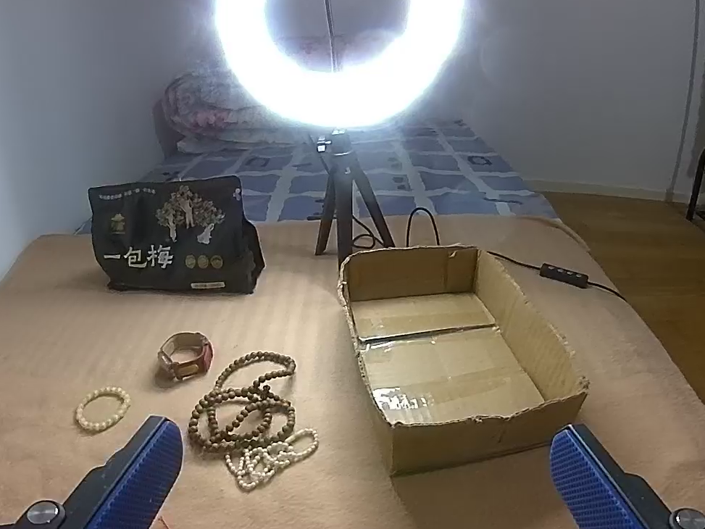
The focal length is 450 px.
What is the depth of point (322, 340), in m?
0.476
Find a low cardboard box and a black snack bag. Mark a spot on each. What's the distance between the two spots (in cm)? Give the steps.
Low cardboard box: pixel (465, 370), depth ~ 42.1 cm
Black snack bag: pixel (187, 236), depth ~ 53.7 cm
Difference in the image plane ~ 35.5 cm
Depth difference = 53.7 - 42.1 = 11.6 cm
Distance = sqrt(difference in the image plane**2 + depth difference**2) = sqrt(35.5**2 + 11.6**2) = 37.3 cm
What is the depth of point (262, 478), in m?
0.323
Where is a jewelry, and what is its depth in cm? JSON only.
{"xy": [111, 390], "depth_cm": 40.0}
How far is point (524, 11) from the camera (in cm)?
143.6
